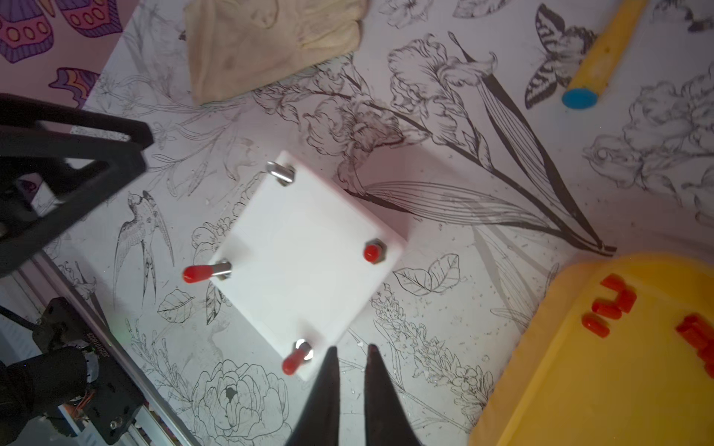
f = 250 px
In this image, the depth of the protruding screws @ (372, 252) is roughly 14.0 cm.
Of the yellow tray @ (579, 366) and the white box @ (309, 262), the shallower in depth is the white box.
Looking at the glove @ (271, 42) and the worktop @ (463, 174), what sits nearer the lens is the worktop.
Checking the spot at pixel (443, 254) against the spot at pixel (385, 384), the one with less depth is the spot at pixel (385, 384).
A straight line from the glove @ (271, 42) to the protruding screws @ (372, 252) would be 29.3 cm long.
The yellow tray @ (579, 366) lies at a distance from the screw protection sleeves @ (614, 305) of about 5.8 cm.
